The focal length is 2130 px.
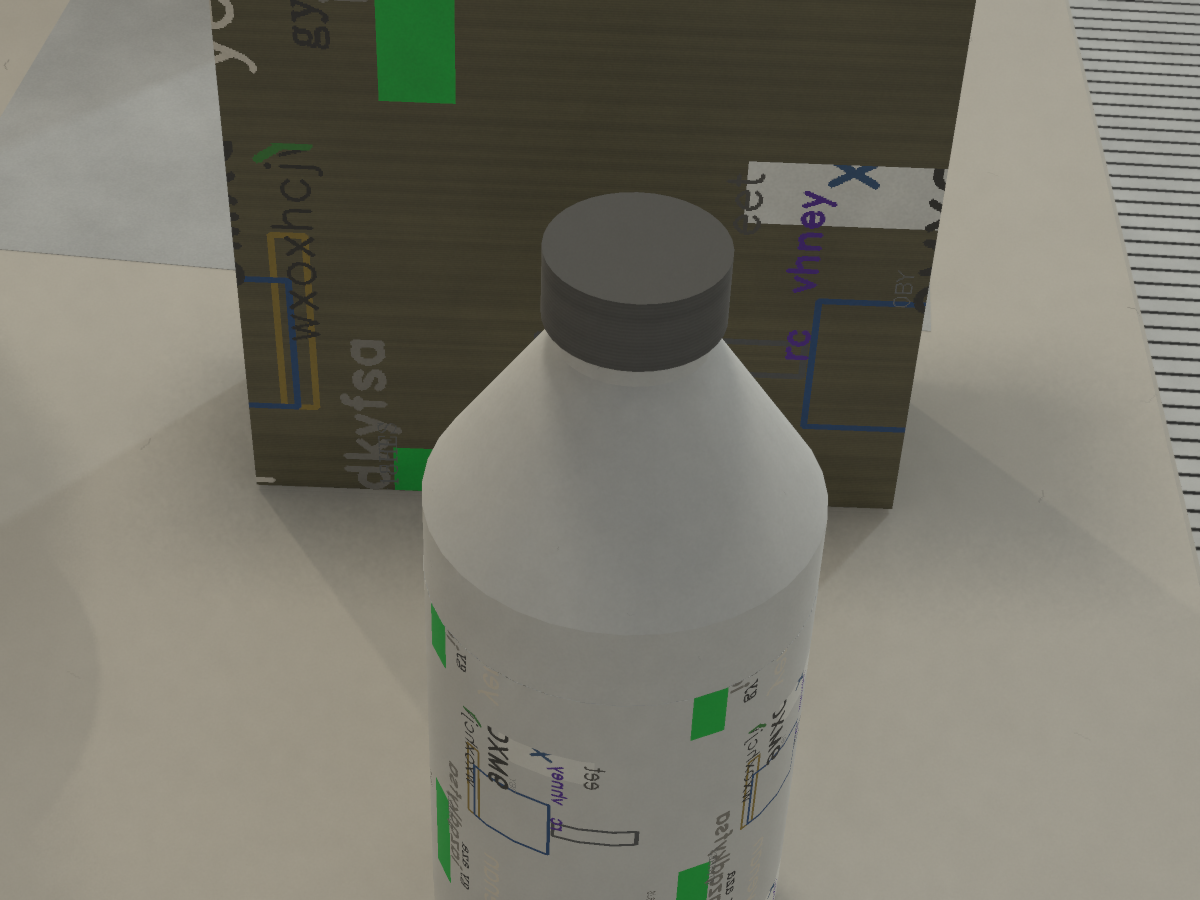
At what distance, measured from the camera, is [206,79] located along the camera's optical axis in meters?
0.679

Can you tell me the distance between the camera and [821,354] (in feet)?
1.649

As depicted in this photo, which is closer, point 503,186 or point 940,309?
point 503,186

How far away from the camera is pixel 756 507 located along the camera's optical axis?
0.343m

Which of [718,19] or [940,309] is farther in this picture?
[940,309]

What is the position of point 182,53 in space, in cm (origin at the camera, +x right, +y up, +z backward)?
(-13.6, 12.9, -69.1)

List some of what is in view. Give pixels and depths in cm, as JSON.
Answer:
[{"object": "bottle", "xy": [619, 586], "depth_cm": 33.7}]

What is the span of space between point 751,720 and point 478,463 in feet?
0.214

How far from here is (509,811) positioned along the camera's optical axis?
1.228ft

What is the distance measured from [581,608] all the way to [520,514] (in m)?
0.018

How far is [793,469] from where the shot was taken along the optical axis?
354 mm

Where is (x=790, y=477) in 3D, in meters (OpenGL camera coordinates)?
(0.032, -0.005, -0.352)

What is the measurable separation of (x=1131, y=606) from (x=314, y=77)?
0.230 m

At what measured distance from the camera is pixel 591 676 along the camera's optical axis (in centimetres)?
34.4

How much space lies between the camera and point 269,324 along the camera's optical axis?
500 millimetres

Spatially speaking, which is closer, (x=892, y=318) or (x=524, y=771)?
(x=524, y=771)

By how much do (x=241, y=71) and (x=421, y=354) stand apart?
0.275 ft

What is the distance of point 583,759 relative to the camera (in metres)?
0.358
